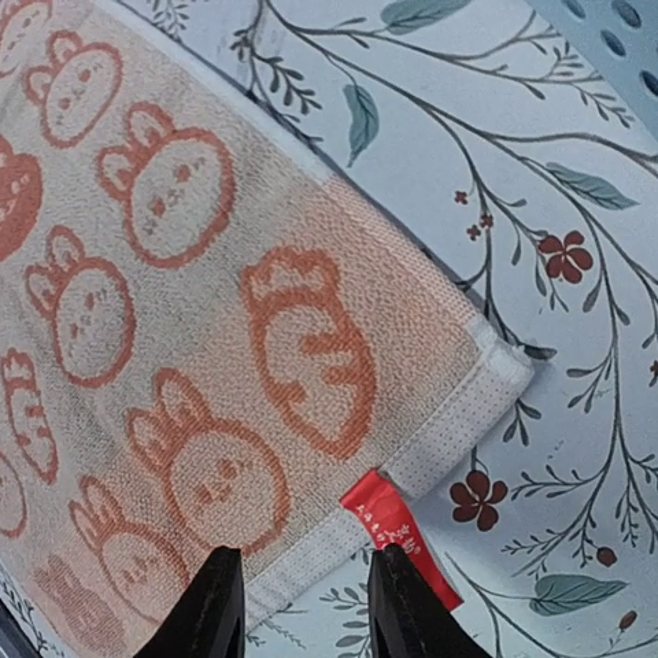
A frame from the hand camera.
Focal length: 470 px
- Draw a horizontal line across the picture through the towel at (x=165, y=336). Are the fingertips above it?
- no
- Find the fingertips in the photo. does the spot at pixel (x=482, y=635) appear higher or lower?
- lower
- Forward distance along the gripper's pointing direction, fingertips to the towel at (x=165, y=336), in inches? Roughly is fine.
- 3in
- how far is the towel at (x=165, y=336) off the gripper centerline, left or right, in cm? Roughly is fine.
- 5cm to the left
